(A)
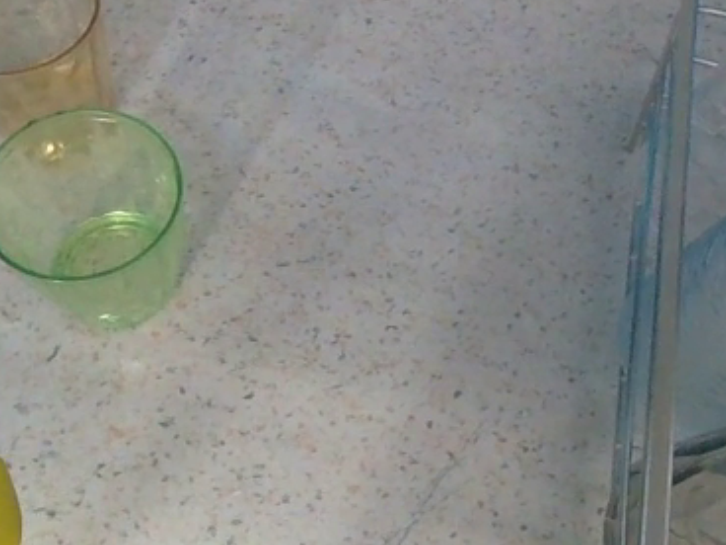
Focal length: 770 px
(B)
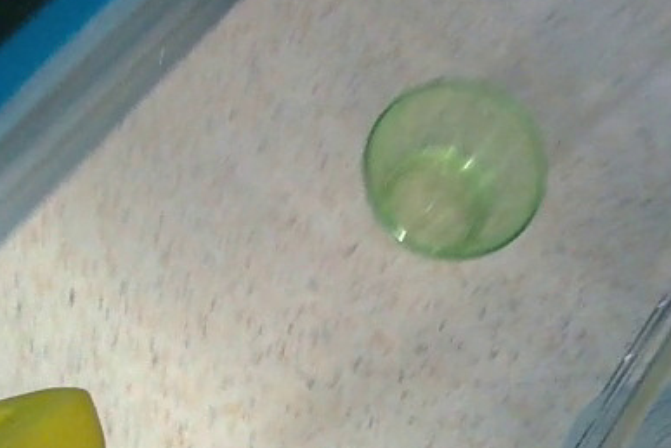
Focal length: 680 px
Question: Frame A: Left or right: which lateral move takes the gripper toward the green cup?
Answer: left

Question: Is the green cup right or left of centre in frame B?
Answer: right

